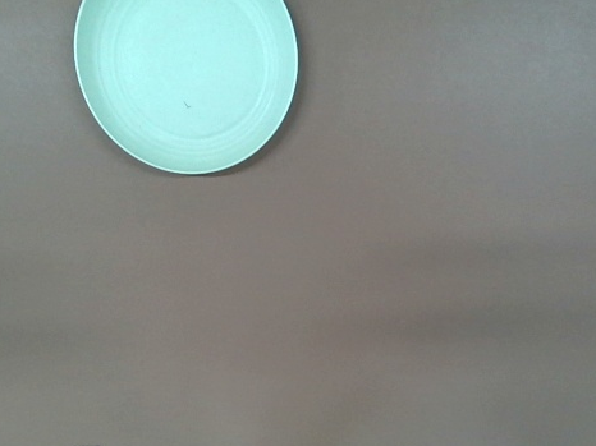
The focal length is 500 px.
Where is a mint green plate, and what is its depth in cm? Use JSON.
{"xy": [187, 54], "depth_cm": 51.8}
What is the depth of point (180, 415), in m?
0.657
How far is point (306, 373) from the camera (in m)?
0.641
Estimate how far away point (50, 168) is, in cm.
55.4
